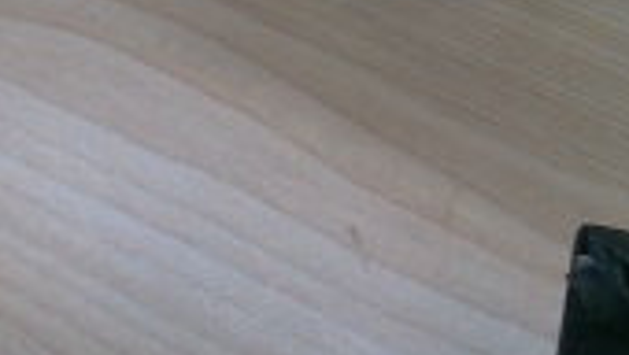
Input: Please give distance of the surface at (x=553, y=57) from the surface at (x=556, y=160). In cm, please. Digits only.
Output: 2.9
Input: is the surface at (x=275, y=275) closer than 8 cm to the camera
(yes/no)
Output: no
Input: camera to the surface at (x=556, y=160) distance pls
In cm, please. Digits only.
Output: 16.2
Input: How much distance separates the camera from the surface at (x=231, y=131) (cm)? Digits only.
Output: 15.7
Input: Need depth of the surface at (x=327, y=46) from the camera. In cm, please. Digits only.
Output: 17.5
